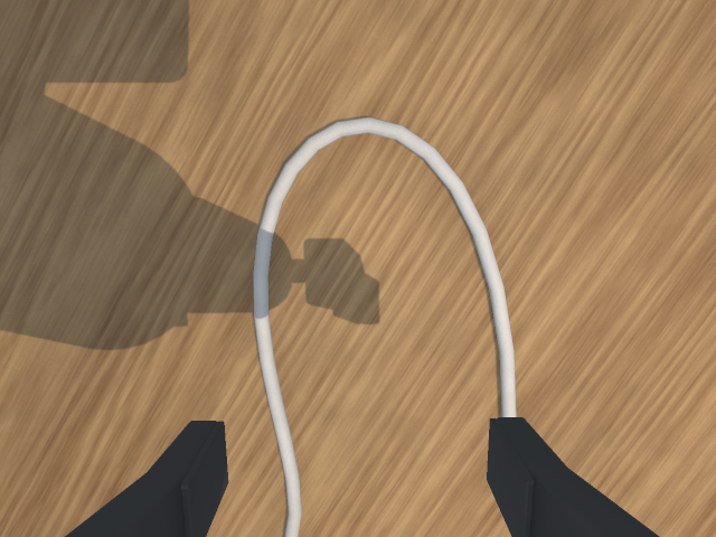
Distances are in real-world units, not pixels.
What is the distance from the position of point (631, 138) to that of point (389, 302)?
0.136 metres

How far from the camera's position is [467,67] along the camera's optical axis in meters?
0.202

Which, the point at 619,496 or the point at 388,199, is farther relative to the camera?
the point at 619,496

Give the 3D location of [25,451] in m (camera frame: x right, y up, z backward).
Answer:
(-0.169, -0.093, -0.227)

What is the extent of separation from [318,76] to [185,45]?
0.199 feet

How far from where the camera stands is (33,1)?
0.644 ft

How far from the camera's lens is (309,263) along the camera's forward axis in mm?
214

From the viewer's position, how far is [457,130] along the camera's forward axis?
206 mm

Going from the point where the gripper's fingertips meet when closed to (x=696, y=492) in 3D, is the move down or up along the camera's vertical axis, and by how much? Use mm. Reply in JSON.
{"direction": "down", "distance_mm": 68}

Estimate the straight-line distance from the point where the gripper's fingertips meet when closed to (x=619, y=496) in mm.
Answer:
190

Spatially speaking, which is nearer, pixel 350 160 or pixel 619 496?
pixel 350 160

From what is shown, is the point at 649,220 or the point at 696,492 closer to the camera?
the point at 649,220

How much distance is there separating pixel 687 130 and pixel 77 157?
283mm

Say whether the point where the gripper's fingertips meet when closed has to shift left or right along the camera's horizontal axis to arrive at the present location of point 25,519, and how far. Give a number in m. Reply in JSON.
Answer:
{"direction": "left", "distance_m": 0.173}

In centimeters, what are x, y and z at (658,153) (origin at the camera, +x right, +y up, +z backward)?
(14.1, 5.4, -20.9)

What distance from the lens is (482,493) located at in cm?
23.3

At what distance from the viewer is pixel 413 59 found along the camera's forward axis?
0.661 feet

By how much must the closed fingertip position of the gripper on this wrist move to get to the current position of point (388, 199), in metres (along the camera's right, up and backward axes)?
(0.015, 0.083, -0.087)

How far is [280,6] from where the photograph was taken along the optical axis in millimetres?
198

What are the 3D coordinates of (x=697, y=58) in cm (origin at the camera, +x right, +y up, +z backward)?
(15.4, 9.5, -20.3)

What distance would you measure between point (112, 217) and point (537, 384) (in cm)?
22.2

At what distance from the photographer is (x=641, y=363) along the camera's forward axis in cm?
22.4

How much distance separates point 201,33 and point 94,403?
0.607 feet

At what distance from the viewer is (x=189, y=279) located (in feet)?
0.705

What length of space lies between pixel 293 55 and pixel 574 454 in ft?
0.787
